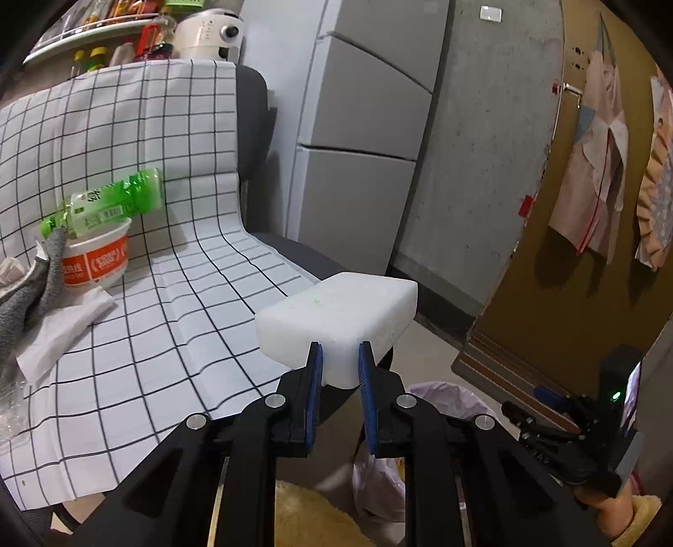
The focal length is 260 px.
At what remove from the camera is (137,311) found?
0.753ft

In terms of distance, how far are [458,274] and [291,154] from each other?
2.488 ft

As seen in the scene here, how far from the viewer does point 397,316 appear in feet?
0.54

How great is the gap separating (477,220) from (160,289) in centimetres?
94.7

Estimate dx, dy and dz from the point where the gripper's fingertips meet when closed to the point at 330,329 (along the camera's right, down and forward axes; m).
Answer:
(-0.004, -0.013, 0.000)

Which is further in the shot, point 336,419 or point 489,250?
point 489,250

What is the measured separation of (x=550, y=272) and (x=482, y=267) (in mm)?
275

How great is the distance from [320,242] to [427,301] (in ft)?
2.06

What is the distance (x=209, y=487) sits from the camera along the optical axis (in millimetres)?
50

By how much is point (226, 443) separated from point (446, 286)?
1.05m

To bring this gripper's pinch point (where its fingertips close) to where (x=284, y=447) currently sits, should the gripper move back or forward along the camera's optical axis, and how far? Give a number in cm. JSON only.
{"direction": "back", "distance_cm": 6.7}

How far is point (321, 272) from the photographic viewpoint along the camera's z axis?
35.6 cm

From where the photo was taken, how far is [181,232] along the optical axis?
1.252ft

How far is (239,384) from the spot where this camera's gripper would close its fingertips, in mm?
110

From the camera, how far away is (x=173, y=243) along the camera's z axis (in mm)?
373

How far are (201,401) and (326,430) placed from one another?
554 millimetres

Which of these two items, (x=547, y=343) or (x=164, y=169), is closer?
(x=164, y=169)

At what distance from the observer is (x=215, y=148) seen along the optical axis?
0.37 metres

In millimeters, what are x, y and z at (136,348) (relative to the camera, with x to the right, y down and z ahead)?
(-195, 59, 189)

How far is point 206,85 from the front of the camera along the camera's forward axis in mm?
311

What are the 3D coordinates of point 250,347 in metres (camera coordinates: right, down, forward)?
(-0.082, 0.057, 0.228)

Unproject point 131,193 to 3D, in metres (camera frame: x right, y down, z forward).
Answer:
(-0.281, -0.126, 0.251)

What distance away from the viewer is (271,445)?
61 mm

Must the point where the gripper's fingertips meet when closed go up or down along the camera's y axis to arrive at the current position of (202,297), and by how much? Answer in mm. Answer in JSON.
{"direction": "up", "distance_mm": 22}

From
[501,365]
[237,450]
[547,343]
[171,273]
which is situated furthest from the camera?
[501,365]

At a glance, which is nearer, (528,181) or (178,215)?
(178,215)

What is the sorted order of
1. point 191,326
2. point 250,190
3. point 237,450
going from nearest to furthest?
point 237,450 < point 191,326 < point 250,190
